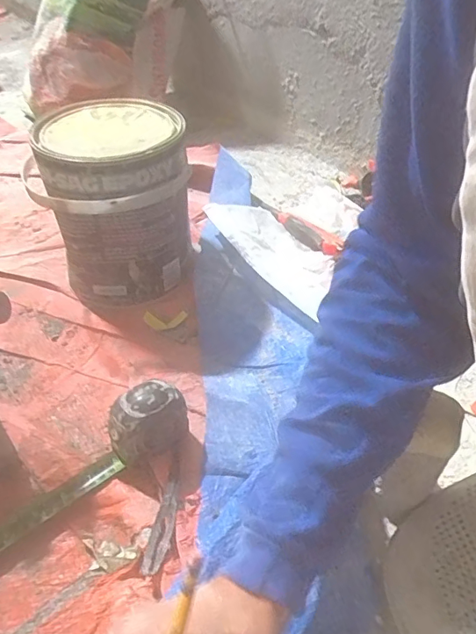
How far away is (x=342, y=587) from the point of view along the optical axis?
371mm

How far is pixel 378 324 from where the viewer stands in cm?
31.4

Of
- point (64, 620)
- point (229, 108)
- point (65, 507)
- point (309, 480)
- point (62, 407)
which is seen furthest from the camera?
point (229, 108)

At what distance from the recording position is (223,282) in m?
0.632

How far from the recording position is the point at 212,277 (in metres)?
0.631

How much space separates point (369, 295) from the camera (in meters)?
0.317

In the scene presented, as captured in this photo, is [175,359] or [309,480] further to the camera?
[175,359]

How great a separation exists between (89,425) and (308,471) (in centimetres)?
26.9

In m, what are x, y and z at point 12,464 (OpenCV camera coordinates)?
(-0.197, 0.130, 0.441)

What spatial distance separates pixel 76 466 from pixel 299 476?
0.231 metres

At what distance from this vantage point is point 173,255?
23.40 inches

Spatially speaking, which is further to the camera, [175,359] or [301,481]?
[175,359]

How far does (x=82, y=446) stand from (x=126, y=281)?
0.201 meters

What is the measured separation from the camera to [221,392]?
493mm

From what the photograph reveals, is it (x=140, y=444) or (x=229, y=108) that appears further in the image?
(x=229, y=108)

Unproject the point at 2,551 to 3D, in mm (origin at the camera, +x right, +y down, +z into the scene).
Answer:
(-182, 180, 387)

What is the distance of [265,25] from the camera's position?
81.5 centimetres

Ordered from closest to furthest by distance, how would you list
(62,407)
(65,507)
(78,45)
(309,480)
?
(309,480), (65,507), (62,407), (78,45)

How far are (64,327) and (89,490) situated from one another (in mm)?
218

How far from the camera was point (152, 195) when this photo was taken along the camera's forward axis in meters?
0.503

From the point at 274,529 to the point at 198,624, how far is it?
0.062 meters

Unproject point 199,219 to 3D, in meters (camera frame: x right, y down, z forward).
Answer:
(-0.056, -0.143, 0.743)

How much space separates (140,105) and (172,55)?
0.392 metres
